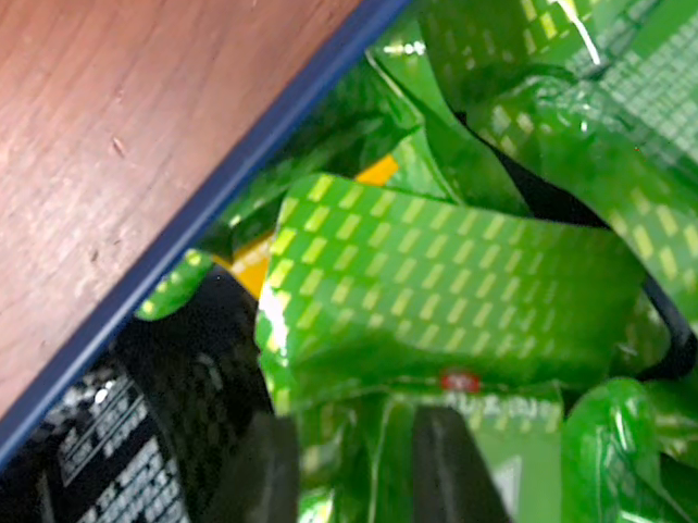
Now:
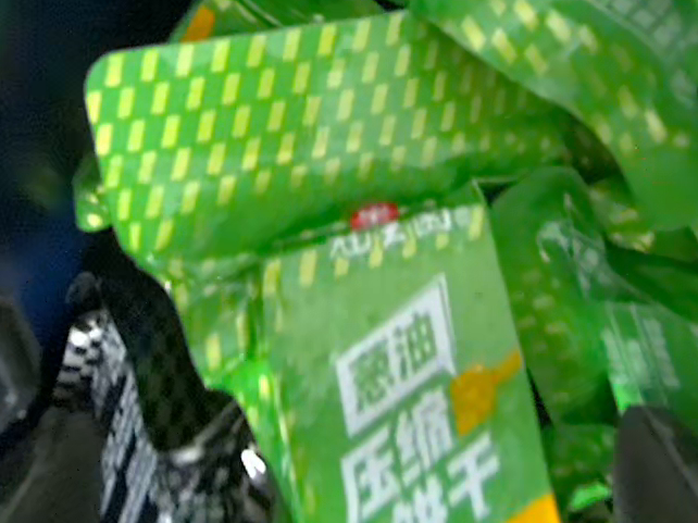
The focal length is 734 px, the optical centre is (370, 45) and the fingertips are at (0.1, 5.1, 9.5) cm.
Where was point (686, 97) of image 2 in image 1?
out of view
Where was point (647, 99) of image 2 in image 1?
out of view
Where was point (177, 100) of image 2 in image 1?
[362, 234]
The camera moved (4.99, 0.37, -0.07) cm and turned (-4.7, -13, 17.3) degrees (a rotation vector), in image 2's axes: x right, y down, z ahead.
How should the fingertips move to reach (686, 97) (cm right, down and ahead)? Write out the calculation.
Match in image 1: out of view, so can't triangulate
Estimated depth: about 8.7 cm
Right of the camera = (x - centre x) * depth / focal length = (686 - 370) * 8.7 / 734 = 3.7 cm
Down from the camera = (y - centre y) * depth / focal length = (97 - 45) * 8.7 / 734 = 0.6 cm
From the fingertips = (right, down, depth) - fingertips = (3.7, 0.6, 8.7) - (0.1, 5.1, 9.5) = (3.6, -4.5, -0.8) cm
Is that point where the fingertips would close? no
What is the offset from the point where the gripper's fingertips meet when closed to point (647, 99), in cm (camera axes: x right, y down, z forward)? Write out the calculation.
Match in image 1: out of view, so can't triangulate
Estimated depth: about 8.8 cm
Right of the camera = (x - centre x) * depth / focal length = (647 - 370) * 8.8 / 734 = 3.3 cm
Down from the camera = (y - centre y) * depth / focal length = (99 - 45) * 8.8 / 734 = 0.6 cm
From the fingertips = (right, down, depth) - fingertips = (3.3, 0.6, 8.8) - (0.1, 5.1, 9.5) = (3.2, -4.5, -0.7) cm
Is that point where the fingertips would close? no
